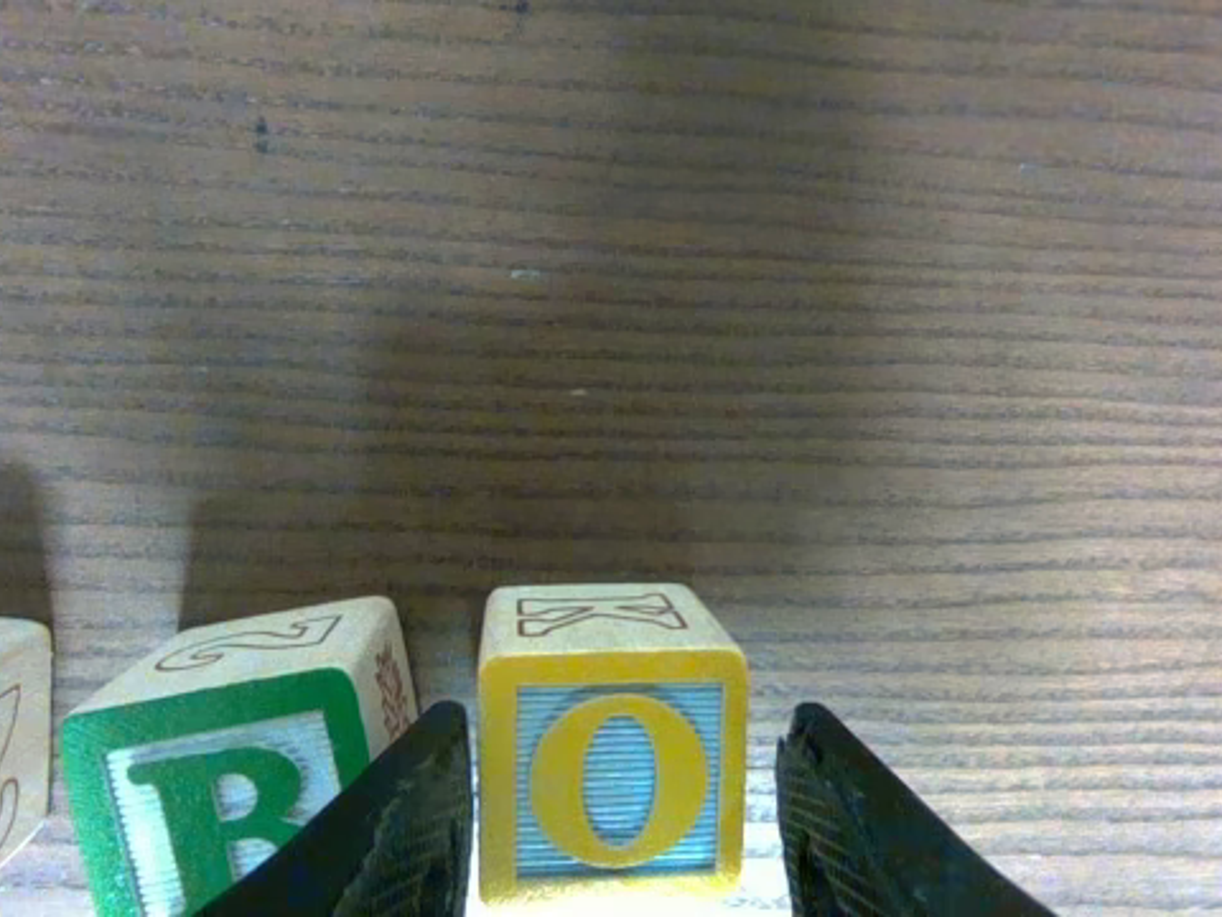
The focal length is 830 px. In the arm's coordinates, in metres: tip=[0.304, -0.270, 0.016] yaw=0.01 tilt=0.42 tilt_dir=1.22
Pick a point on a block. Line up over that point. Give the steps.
Block: pixel (609, 663)
Going straight down, the gripper lands at: (611, 752)
Error right in the picture ~ -0.002 m
Error up in the picture ~ 0.015 m
Picture right, in the arm's axes = (cos(yaw), sin(yaw)) = (cos(0.01), sin(0.01)) = (1.000, 0.010)
Picture up, in the arm's axes = (-sin(yaw), cos(yaw)) = (-0.010, 1.000)
Move = error right * picture right + error up * picture up = -0.002 * (1.000, 0.010) + 0.015 * (-0.010, 1.000) = (-0.002, 0.015) m
Target = tip + move = (0.304, -0.270) + (-0.002, 0.015) = (0.302, -0.255) m
Length of the move = sqrt((-0.002)**2 + 0.015**2) = 0.015 m
Lined up before moving (within 0.02 m)? 0.015 < 0.02, so yes
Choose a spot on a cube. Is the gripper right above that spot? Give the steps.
Cube: pixel (225, 737)
Going straight down, the gripper lands at: (611, 752)
Error right in the picture ~ -0.040 m
Error up in the picture ~ 0.006 m
Picture right, in the arm's axes = (cos(yaw), sin(yaw)) = (cos(0.01), sin(0.01)) = (1.000, 0.010)
Picture up, in the arm's axes = (-sin(yaw), cos(yaw)) = (-0.010, 1.000)
Move = error right * picture right + error up * picture up = -0.040 * (1.000, 0.010) + 0.006 * (-0.010, 1.000) = (-0.040, 0.006) m
Target = tip + move = (0.304, -0.270) + (-0.040, 0.006) = (0.264, -0.264) m
Length of the move = sqrt((-0.040)**2 + 0.006**2) = 0.040 m
Lined up (within 0.02 m)? 0.040 >= 0.02, so no
